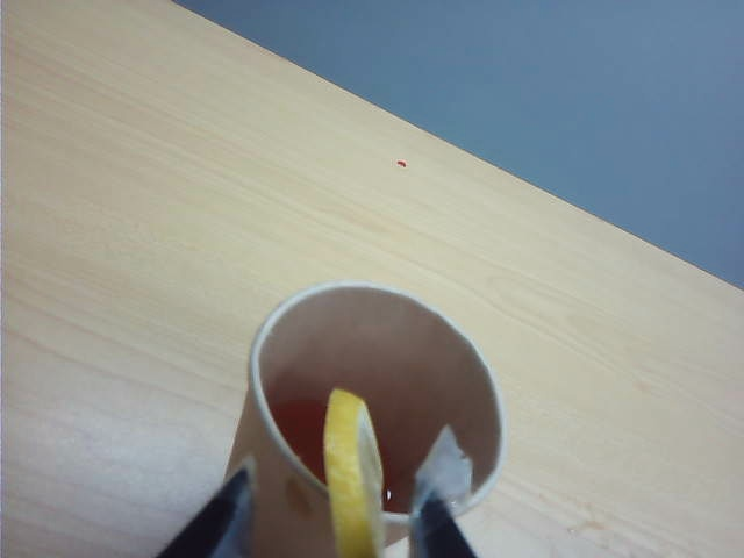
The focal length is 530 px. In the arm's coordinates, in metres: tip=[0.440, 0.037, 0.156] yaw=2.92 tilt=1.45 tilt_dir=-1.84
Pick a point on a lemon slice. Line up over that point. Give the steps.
Lemon slice: at (350, 442)
Spot straight below the gripper: (330, 491)
Gap right in the image ≈ 0.001 m
Gap up in the image ≈ 0.007 m
Image right, in the arm's axes = (cos(yaw), sin(yaw)) = (cos(2.92), sin(2.92)) = (-0.976, 0.220)
Image up, in the arm's axes = (-sin(yaw), cos(yaw)) = (-0.220, -0.976)
Move = gap right × image right + gap up × image up = 0.001 × (-0.976, 0.220) + 0.007 × (-0.220, -0.976) = (-0.003, -0.007) m
New position = tip + move = (0.440, 0.037) + (-0.003, -0.007) = (0.437, 0.030) m
Distance to move = √((-0.003)² + (-0.007)²) = 0.008 m
Lined up before moving (within 0.02 m)? 0.008 < 0.02, so yes
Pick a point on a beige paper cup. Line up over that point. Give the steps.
Beige paper cup: at (367, 340)
Spot straight below the gripper: (330, 491)
Gap right in the image ≈ 0.017 m
Gap up in the image ≈ 0.077 m
Image right, in the arm's axes = (cos(yaw), sin(yaw)) = (cos(2.92), sin(2.92)) = (-0.976, 0.220)
Image up, in the arm's axes = (-sin(yaw), cos(yaw)) = (-0.220, -0.976)
Move = gap right × image right + gap up × image up = 0.017 × (-0.976, 0.220) + 0.077 × (-0.220, -0.976) = (-0.034, -0.071) m
New position = tip + move = (0.440, 0.037) + (-0.034, -0.071) = (0.406, -0.034) m
Distance to move = √((-0.034)² + (-0.071)²) = 0.079 m
Lined up before moving (within 0.02 m)? 0.079 ≥ 0.02, so no
